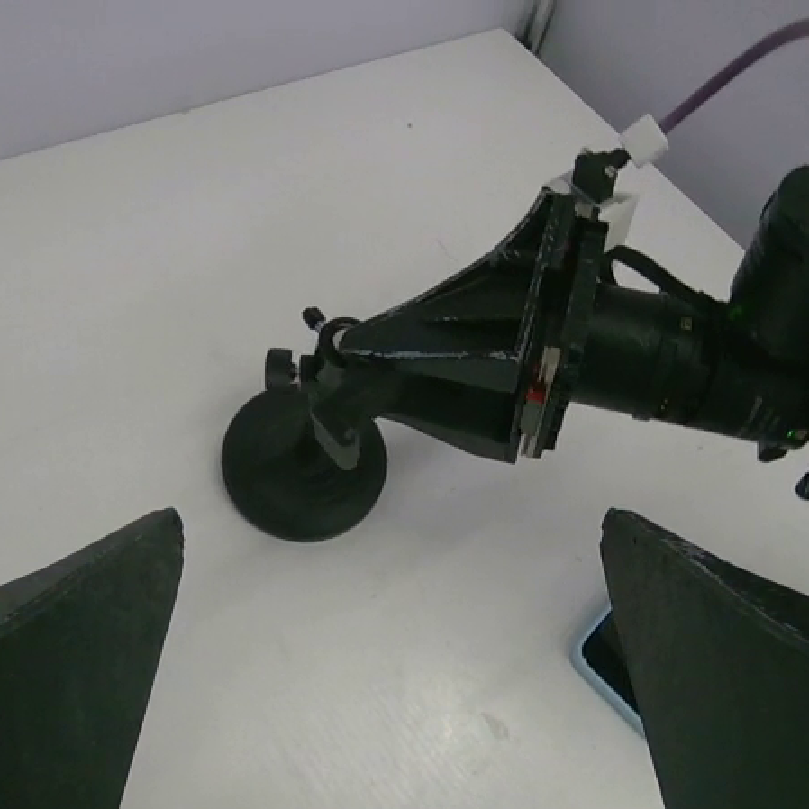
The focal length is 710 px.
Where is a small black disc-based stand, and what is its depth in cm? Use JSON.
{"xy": [289, 487], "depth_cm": 46.6}
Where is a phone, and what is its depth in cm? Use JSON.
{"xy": [597, 656], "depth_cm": 45.7}
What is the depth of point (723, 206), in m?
0.746
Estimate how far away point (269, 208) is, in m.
0.609
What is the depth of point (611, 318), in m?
0.301
